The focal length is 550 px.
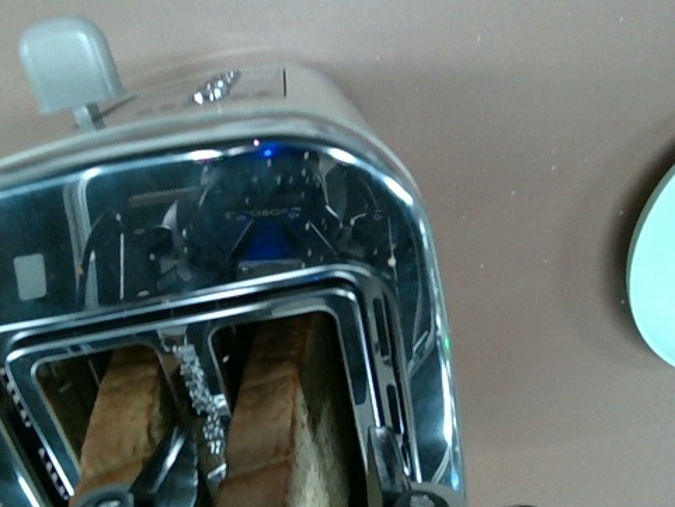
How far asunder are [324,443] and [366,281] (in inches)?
2.60

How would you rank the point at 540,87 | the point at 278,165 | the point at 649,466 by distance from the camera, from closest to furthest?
1. the point at 278,165
2. the point at 540,87
3. the point at 649,466

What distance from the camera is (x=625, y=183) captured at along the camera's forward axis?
1.138ft

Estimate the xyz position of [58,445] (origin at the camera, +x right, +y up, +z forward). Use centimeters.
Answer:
(-8.6, -5.9, 16.3)

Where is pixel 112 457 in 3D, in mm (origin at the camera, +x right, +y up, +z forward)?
(-61, -55, 145)

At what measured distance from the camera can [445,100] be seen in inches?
12.40

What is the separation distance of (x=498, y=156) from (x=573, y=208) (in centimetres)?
6.3

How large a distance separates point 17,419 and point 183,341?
0.058 meters

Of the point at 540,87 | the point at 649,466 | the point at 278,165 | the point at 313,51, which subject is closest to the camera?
the point at 278,165

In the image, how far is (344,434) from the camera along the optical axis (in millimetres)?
203

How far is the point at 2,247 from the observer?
0.134 m

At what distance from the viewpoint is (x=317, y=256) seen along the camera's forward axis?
5.63 inches

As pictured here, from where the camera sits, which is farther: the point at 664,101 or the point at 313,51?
the point at 664,101

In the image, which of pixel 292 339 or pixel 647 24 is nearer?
pixel 292 339

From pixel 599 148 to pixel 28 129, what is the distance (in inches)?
13.23

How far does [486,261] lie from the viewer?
14.18 inches

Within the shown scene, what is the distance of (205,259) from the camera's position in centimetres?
14.0

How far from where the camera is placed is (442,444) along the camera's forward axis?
0.179 metres

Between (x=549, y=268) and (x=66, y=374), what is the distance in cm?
30.4

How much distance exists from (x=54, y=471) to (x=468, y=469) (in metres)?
0.346

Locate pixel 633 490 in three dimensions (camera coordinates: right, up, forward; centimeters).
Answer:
(24.6, -19.7, 46.1)

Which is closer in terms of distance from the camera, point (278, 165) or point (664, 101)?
point (278, 165)

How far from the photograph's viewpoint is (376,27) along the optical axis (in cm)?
29.5
